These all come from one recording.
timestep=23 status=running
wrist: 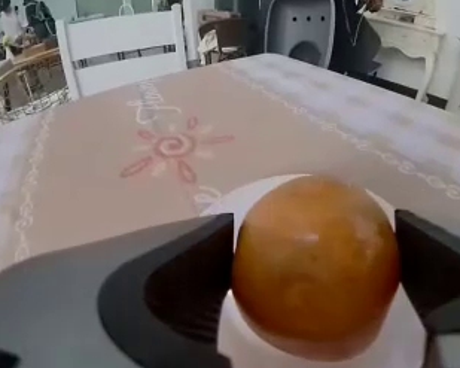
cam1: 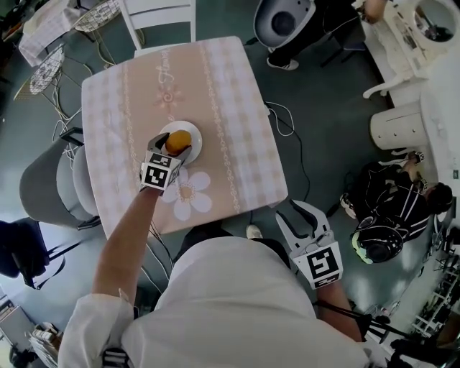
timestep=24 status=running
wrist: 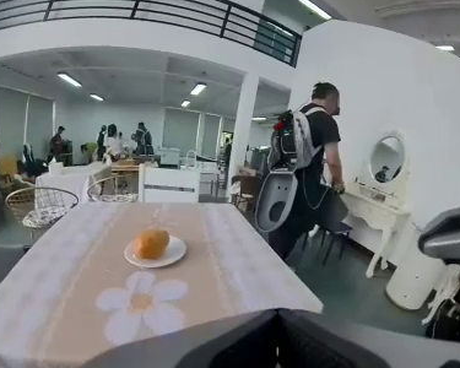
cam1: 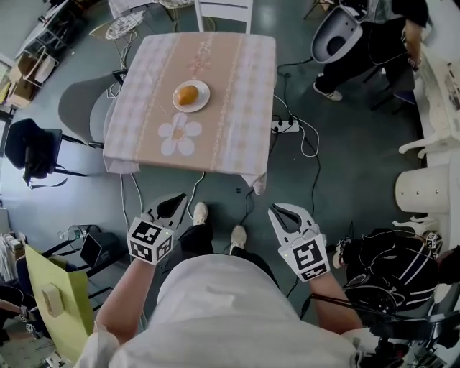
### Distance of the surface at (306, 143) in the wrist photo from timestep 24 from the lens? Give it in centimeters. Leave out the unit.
110.0

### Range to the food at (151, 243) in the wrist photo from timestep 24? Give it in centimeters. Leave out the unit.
41.2

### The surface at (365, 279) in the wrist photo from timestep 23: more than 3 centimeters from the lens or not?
Yes

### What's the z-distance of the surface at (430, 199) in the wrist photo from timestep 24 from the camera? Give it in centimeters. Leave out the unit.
118.2

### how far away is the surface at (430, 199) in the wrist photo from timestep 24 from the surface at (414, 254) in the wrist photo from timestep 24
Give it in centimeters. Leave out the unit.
72.9

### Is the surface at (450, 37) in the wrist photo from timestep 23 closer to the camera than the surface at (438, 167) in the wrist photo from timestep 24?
Yes

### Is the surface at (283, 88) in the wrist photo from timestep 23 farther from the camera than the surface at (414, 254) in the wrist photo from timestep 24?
No

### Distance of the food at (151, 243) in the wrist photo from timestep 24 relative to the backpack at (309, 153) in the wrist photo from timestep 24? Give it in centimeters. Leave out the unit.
102.8

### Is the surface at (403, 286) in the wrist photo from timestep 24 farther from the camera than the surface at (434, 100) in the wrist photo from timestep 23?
No

